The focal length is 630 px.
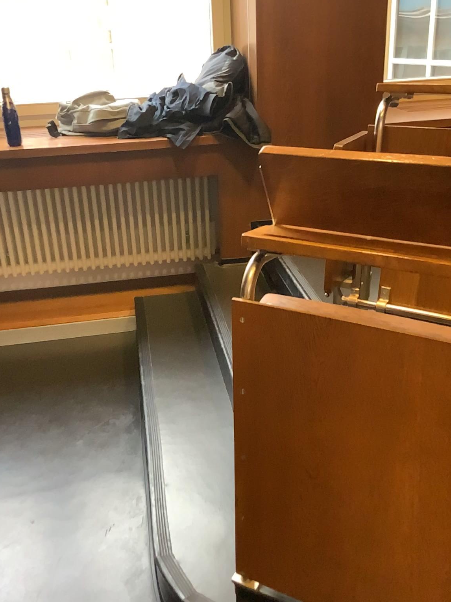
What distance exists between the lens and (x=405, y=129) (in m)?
2.48

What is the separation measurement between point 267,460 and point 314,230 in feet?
1.47

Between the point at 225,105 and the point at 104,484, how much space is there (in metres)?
1.76

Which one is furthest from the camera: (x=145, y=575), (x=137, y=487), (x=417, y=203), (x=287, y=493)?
(x=137, y=487)

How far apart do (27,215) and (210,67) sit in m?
1.20

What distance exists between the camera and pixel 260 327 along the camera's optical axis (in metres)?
1.11

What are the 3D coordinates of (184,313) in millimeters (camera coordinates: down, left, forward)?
(57, 203, 3099)

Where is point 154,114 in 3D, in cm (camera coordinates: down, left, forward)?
(-86, 33, 288)

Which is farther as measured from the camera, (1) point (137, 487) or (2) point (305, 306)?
(1) point (137, 487)

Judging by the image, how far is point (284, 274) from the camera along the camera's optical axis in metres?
2.28

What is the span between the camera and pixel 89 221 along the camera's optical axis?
334cm

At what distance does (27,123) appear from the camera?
3.27m

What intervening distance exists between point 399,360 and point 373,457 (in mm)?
198

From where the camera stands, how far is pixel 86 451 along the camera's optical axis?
2.34 m

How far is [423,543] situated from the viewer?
112 centimetres

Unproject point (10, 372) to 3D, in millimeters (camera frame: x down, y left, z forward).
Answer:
(324, 989, 2900)

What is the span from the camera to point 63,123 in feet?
9.83

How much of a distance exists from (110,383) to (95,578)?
106 cm

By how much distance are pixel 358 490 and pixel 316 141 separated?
2043 mm

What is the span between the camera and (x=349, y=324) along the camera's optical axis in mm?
1048

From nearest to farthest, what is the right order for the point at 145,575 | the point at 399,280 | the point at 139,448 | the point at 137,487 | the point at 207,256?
the point at 399,280 < the point at 145,575 < the point at 137,487 < the point at 139,448 < the point at 207,256

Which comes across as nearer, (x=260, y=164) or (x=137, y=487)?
(x=260, y=164)
